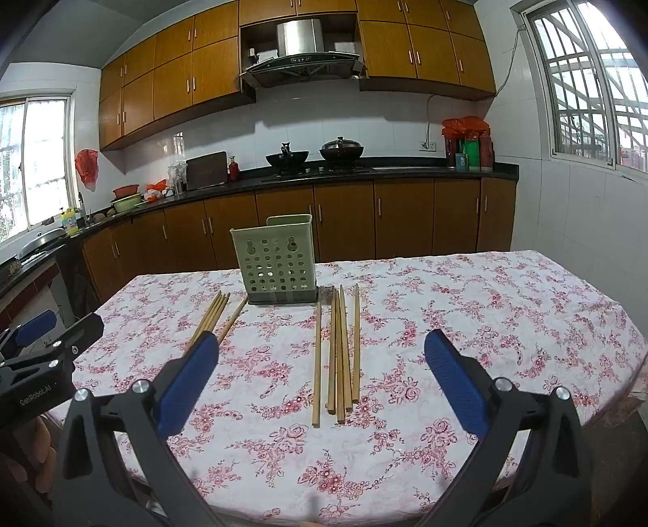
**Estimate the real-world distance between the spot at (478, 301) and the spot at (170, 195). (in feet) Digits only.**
7.9

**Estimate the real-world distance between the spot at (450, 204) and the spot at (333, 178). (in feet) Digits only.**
2.7

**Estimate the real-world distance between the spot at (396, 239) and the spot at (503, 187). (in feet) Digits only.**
3.1

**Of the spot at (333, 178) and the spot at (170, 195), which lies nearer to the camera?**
spot at (333, 178)

